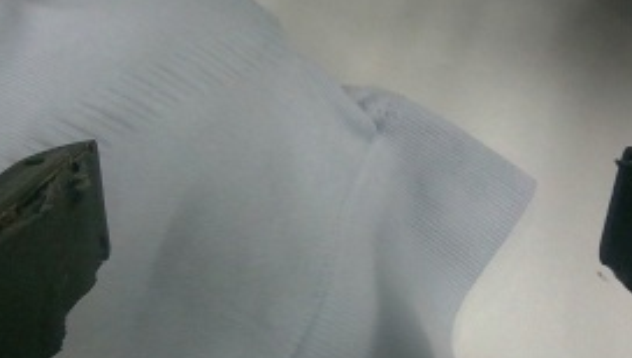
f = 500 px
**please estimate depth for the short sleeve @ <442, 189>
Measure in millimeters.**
189 mm

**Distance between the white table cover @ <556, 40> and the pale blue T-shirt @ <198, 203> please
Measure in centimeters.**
18.7 cm

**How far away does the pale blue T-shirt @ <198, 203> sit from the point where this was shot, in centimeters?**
17.2 cm

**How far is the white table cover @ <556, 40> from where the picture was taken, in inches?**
9.5 in

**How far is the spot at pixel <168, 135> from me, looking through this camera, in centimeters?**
18.0 cm

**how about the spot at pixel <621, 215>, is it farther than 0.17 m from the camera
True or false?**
false

